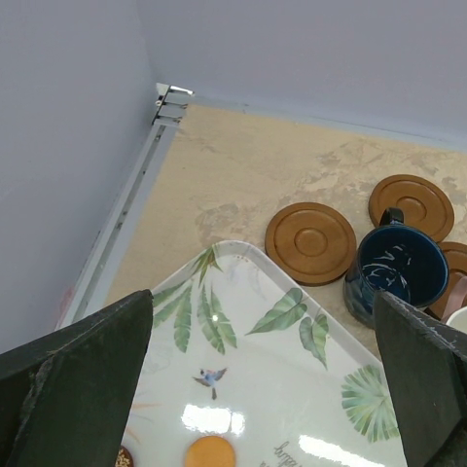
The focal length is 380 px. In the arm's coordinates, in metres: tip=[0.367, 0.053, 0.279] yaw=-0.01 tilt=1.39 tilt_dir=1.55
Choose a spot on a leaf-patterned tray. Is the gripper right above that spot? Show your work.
Leaf-patterned tray: at (249, 364)
Spot straight below the gripper: (255, 398)
Offset right in the picture ≈ -0.006 m
Offset up in the picture ≈ 0.033 m
Picture right, in the arm's axes = (cos(yaw), sin(yaw)) = (cos(-0.01), sin(-0.01)) = (1.000, -0.010)
Picture up, in the arm's axes = (-sin(yaw), cos(yaw)) = (0.010, 1.000)
Move = offset right · picture right + offset up · picture up = -0.006 · (1.000, -0.010) + 0.033 · (0.010, 1.000) = (-0.006, 0.033) m
New position = tip + move = (0.367, 0.053) + (-0.006, 0.033) = (0.361, 0.086) m
Length of the move = √((-0.006)² + 0.033²) = 0.034 m
Lined up (within 0.02 m)? 0.034 ≥ 0.02, so no
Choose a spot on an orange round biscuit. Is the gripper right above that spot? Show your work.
Orange round biscuit: at (210, 451)
Spot straight below the gripper: (255, 398)
Offset right in the picture ≈ -0.039 m
Offset up in the picture ≈ -0.045 m
Picture right, in the arm's axes = (cos(yaw), sin(yaw)) = (cos(-0.01), sin(-0.01)) = (1.000, -0.010)
Picture up, in the arm's axes = (-sin(yaw), cos(yaw)) = (0.010, 1.000)
Move = offset right · picture right + offset up · picture up = -0.039 · (1.000, -0.010) + (-0.045) · (0.010, 1.000) = (-0.039, -0.045) m
New position = tip + move = (0.367, 0.053) + (-0.039, -0.045) = (0.328, 0.008) m
Length of the move = √((-0.039)² + (-0.045)²) = 0.060 m
Lined up (within 0.02 m)? 0.060 ≥ 0.02, so no
